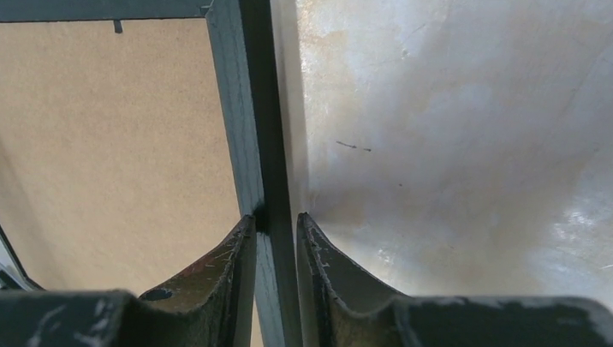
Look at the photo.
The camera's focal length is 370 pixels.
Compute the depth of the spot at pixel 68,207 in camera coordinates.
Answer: Somewhere near 0.281 m.
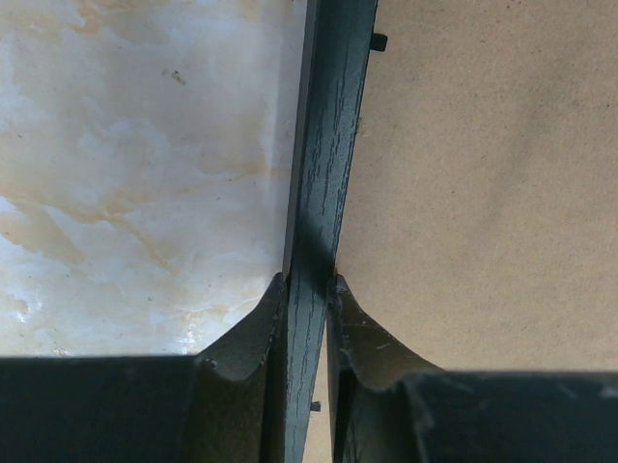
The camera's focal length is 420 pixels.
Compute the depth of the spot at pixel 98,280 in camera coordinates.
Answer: Somewhere near 0.145 m.
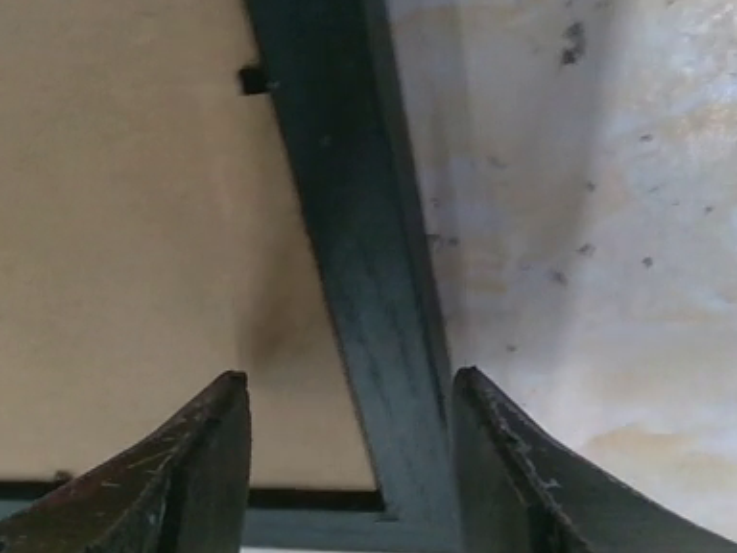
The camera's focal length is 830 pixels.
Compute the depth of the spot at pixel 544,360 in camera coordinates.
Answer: Somewhere near 0.154 m.
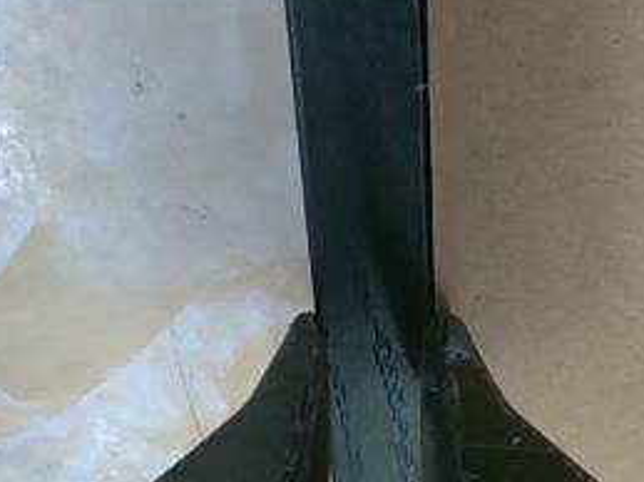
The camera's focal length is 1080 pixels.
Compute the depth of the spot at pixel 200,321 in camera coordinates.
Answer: Somewhere near 0.161 m.
